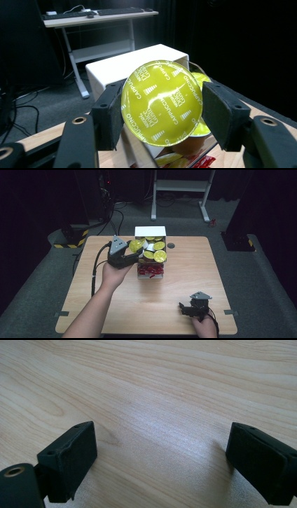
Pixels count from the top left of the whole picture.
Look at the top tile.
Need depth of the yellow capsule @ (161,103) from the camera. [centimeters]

Close to 8.4 cm.

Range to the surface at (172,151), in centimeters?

Roughly 17.1 cm.

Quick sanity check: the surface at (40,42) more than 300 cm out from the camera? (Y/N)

N

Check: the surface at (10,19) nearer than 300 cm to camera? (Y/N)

Y

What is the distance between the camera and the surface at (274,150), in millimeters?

That's 49 mm.

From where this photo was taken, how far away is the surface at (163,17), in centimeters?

The surface at (163,17) sits about 218.2 cm away.

